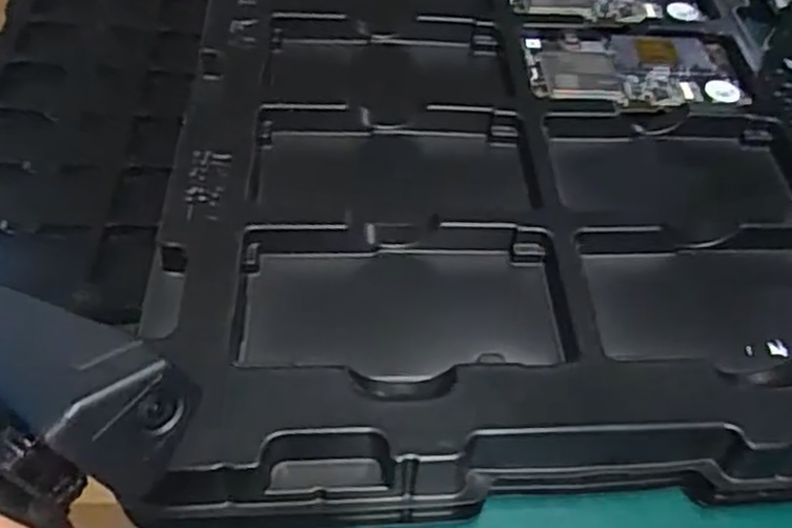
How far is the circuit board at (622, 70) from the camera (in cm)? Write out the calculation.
Endpoints: (528, 68), (739, 78)
Actual size ≈ 12.3 cm
Size in pixels = sqrt((739 - 528)^2 + (78 - 68)^2) = 211 px
Focal length ≈ 750 px
Distance = focal length * actual size / size in pixels = 750 * 12.3 / 211 = 43.7 cm
